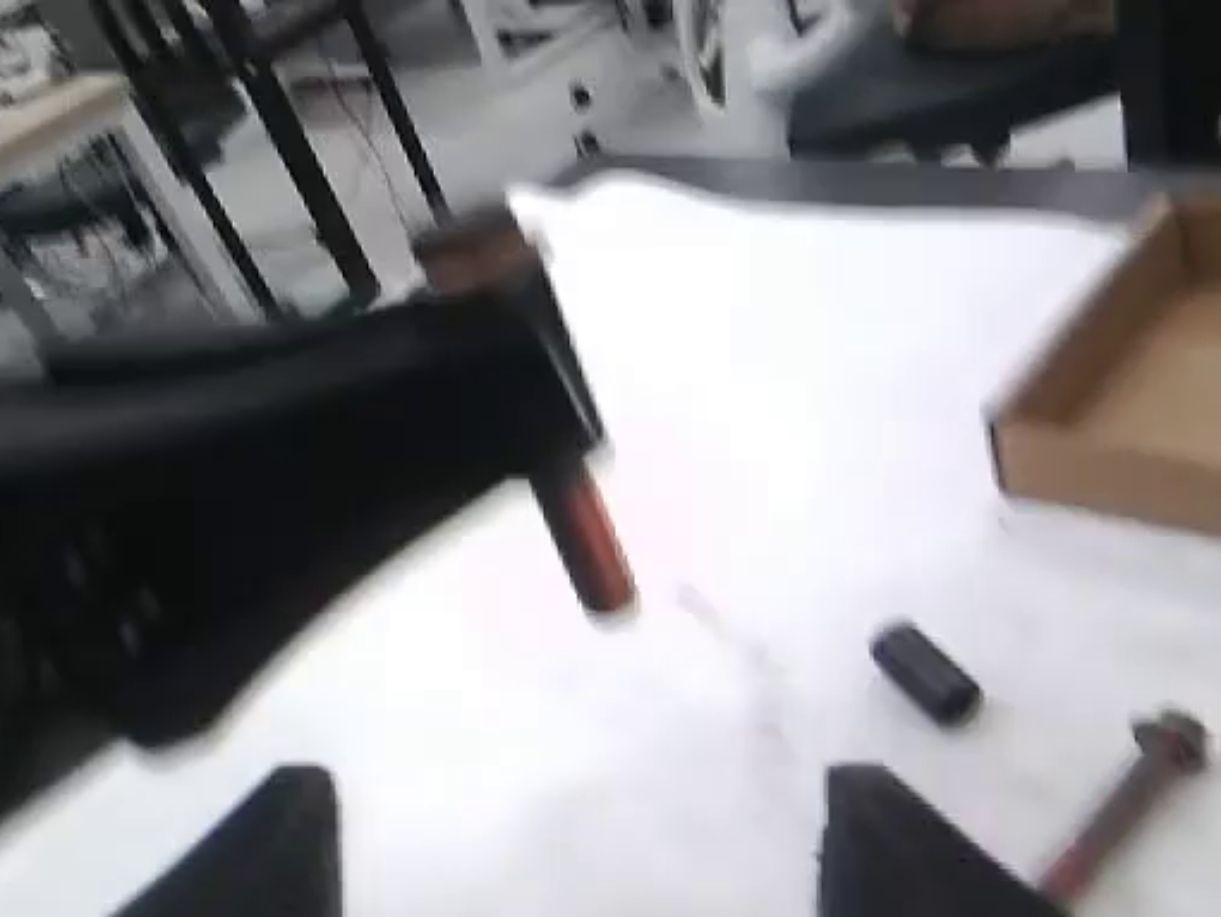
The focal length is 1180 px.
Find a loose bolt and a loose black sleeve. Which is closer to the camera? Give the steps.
Loose bolt: pixel (1116, 803), depth ~ 30.3 cm
Loose black sleeve: pixel (925, 673), depth ~ 34.9 cm
Comparison: 30.3 < 34.9
Answer: loose bolt
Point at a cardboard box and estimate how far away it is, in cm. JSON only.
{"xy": [1116, 468], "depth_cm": 37.5}
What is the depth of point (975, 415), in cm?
46.0
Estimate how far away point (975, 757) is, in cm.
33.8
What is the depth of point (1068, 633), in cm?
36.3
